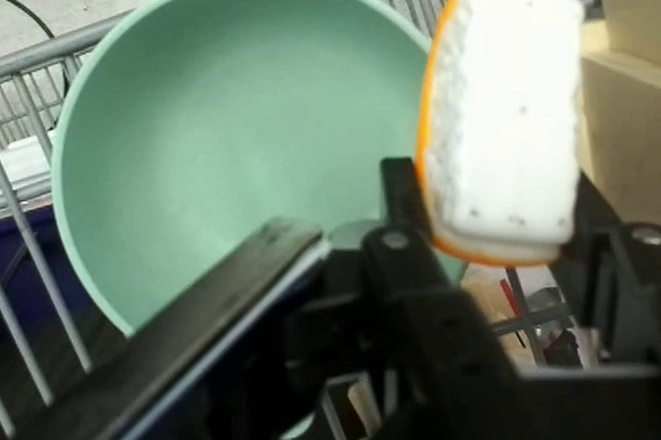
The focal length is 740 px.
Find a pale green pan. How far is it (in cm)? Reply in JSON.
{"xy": [241, 104], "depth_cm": 23.1}
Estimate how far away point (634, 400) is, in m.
0.09
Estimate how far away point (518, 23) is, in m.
0.15
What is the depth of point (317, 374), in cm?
12.0
